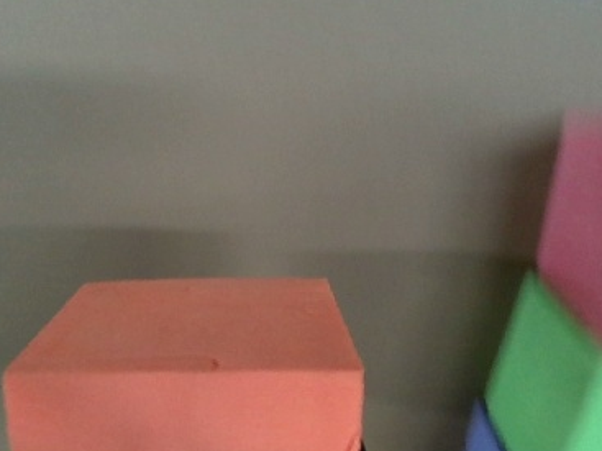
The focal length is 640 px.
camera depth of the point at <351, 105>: 226 millimetres
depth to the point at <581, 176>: 222 millimetres
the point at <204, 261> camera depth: 245 millimetres
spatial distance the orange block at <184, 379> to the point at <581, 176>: 167 millimetres
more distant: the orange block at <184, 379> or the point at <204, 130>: The point at <204, 130>
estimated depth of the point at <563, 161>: 235 millimetres
